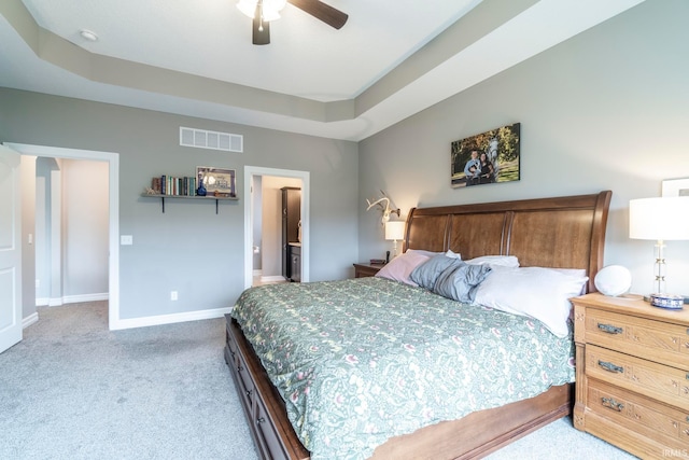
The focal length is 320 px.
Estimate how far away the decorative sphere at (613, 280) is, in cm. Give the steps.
Edge pixels: (593, 280), (632, 280)
Physical size ≈ 23.7 cm
Size in pixels = 632 − 593 = 39 px
Depth = focal length × physical size ÷ size in pixels = 320 × 23.7 ÷ 39 = 194.5 cm
